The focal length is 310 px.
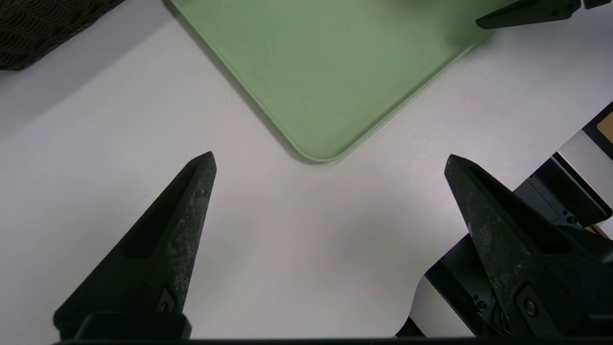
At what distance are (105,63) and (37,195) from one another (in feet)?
0.480

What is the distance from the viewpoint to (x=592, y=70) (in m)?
0.338

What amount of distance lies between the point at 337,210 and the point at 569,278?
239 millimetres

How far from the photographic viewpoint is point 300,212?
1.007 feet

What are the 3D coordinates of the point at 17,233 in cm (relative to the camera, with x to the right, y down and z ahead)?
(-27.6, 5.6, 29.2)

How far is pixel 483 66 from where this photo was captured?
1.092 ft

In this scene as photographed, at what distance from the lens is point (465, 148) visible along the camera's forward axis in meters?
0.322

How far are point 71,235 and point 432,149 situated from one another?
368 millimetres

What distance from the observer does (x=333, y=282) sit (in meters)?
0.301

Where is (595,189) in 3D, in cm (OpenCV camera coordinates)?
(39.2, 1.9, 41.4)

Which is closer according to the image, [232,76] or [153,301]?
[153,301]

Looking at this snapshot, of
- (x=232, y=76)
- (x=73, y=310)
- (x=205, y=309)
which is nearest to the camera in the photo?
(x=73, y=310)

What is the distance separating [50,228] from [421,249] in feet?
1.194

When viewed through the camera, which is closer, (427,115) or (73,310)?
(73,310)

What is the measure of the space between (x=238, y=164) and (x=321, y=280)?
0.140 m

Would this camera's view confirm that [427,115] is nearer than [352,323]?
No

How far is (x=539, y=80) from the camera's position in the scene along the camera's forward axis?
0.334 meters

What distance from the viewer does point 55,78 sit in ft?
1.019

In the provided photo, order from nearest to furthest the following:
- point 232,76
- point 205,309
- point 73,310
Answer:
point 73,310 → point 205,309 → point 232,76

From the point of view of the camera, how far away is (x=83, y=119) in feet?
1.008

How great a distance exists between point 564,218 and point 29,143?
659 millimetres

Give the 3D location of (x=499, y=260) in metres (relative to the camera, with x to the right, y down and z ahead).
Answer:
(0.058, 0.026, 0.092)

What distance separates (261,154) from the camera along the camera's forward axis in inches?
12.27
